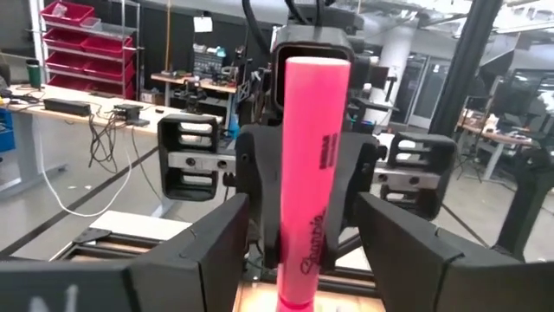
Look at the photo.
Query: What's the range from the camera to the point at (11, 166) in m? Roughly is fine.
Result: 2.5 m
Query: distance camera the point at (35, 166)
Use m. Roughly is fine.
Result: 2.3 m
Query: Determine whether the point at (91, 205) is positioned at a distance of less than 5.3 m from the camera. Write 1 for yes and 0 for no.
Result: 1
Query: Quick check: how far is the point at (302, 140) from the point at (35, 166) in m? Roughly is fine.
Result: 3.1 m
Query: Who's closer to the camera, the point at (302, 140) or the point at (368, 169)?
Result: The point at (302, 140)
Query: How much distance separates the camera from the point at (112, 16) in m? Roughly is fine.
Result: 4.2 m
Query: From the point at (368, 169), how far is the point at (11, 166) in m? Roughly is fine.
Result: 3.4 m
